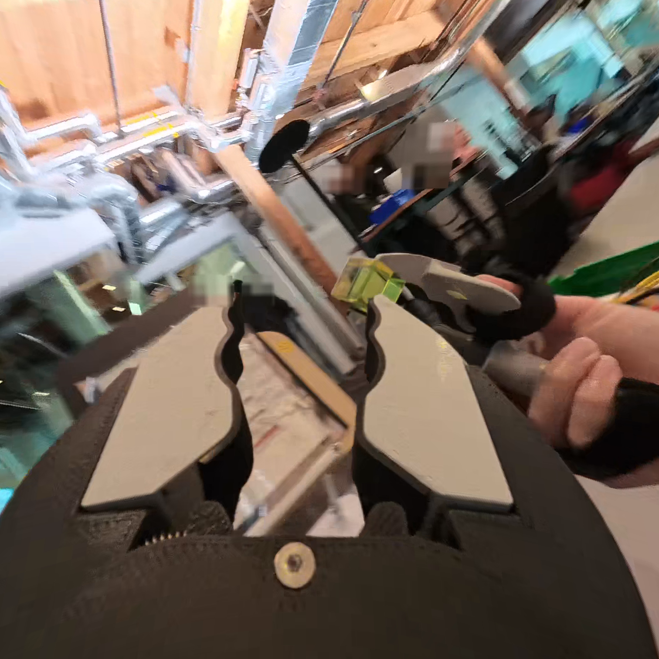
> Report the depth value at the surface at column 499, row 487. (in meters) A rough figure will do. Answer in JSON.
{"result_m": 0.07}
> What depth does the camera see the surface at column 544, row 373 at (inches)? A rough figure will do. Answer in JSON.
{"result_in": 7}
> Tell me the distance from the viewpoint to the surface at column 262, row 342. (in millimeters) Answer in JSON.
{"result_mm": 571}
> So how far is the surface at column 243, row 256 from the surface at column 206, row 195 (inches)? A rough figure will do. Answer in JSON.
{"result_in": 51}
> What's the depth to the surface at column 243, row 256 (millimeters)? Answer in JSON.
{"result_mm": 4496}
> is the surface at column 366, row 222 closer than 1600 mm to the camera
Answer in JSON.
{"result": false}
